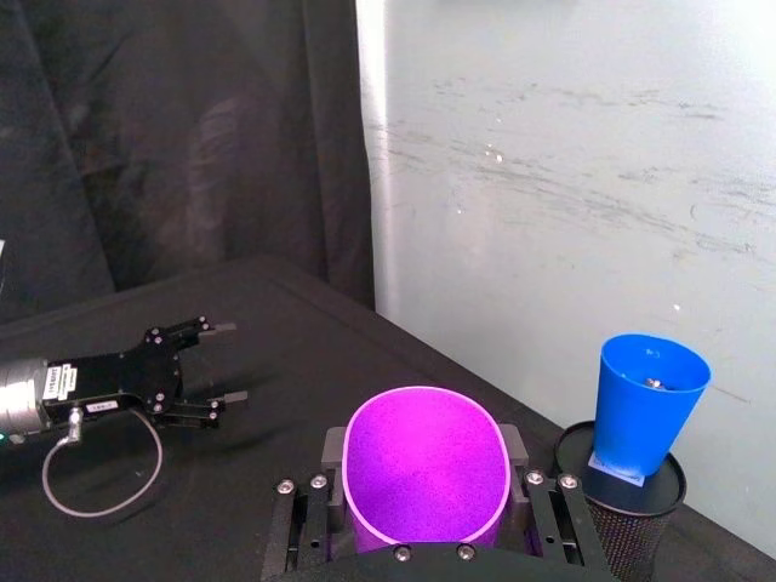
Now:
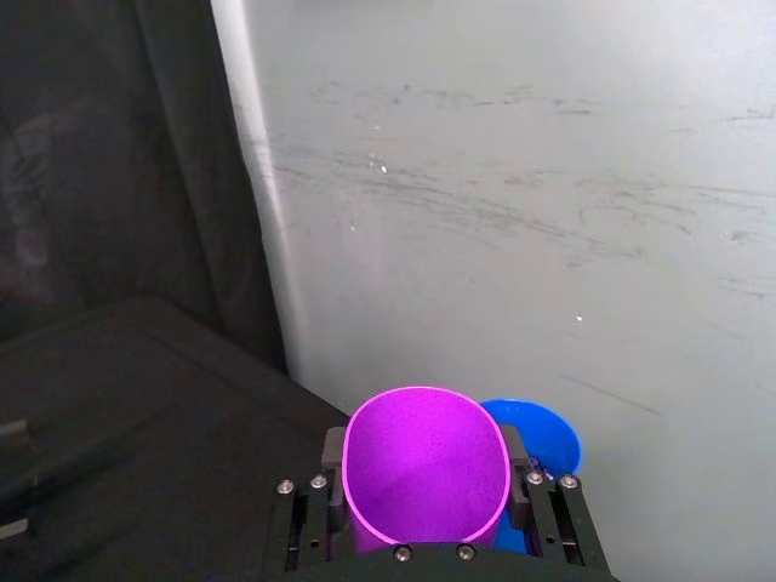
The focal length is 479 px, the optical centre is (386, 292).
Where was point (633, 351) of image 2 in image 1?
[728, 340]
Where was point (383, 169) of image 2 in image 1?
[499, 158]
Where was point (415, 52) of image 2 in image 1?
[547, 54]
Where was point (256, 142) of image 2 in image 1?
[375, 127]
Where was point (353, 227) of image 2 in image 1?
[460, 210]
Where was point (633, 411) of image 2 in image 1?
[721, 398]
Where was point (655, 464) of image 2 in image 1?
[737, 451]
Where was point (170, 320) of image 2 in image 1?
[296, 275]
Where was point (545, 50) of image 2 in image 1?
[677, 58]
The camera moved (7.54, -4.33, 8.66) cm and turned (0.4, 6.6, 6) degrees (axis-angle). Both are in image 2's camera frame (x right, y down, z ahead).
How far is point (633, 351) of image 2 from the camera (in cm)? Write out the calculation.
In image 1: (728, 340)
Lens distortion: small
Without the rotation = (728, 340) rotated by (-0.4, -6.6, -6) degrees = (654, 309)
Parallax in y = 309 - 351 = -42 px
Pixels from centre = 309 - 292 = 17 px
Depth = (focal length × move down - pixels from centre × move ahead) / parallax = (479 × (-4.33) - 17 × 8.66) / (-42) = (-2074.07 - 147.22) / (-42) = -2221.29 / (-42) = 52.9 cm
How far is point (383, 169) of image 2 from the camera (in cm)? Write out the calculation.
In image 1: (499, 158)
Lens distortion: small
Without the rotation = (499, 158) rotated by (-0.4, -6.6, -6) degrees = (428, 156)
Parallax in x = 428 - 383 = 45 px
Pixels from centre = 428 - 386 = 42 px
Depth = (focal length × move right - pixels from centre × move ahead) / parallax = (479 × 7.54 - 42 × 8.66) / 45 = (3611.66 - 363.72) / 45 = 3247.94 / 45 = 72.2 cm
